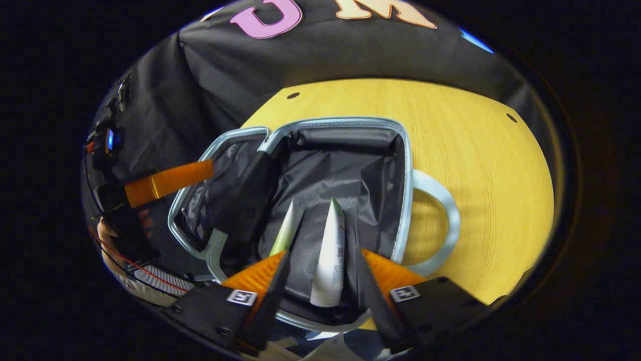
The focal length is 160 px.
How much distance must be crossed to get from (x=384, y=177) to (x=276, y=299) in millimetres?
235

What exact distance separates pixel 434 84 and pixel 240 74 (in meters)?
0.818

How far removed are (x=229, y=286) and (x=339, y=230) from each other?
133mm

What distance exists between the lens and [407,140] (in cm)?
18.9

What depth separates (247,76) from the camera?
511 millimetres

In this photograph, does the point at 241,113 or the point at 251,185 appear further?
the point at 241,113

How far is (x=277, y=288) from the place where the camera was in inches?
3.28

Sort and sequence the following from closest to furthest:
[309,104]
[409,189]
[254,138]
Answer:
[409,189], [254,138], [309,104]

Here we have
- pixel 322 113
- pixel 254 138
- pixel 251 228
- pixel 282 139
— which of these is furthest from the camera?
pixel 322 113

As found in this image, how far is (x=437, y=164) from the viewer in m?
0.222

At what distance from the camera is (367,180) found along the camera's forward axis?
0.828ft

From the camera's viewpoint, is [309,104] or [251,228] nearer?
[251,228]

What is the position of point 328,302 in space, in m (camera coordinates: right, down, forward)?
(0.007, 0.132, 0.118)

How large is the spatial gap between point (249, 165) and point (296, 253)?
0.190 meters

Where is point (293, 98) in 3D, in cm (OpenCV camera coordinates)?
(-10.2, -37.3, 51.7)

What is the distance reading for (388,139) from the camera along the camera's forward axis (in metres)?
0.234

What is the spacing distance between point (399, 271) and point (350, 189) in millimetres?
175

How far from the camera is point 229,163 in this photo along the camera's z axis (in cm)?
36.1

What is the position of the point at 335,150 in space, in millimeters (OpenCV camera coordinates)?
(29, -76, 302)

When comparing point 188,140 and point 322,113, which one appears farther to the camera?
point 188,140

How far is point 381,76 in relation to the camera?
44.2 centimetres

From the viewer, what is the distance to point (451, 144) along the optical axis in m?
0.227

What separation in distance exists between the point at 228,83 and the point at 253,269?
0.867m
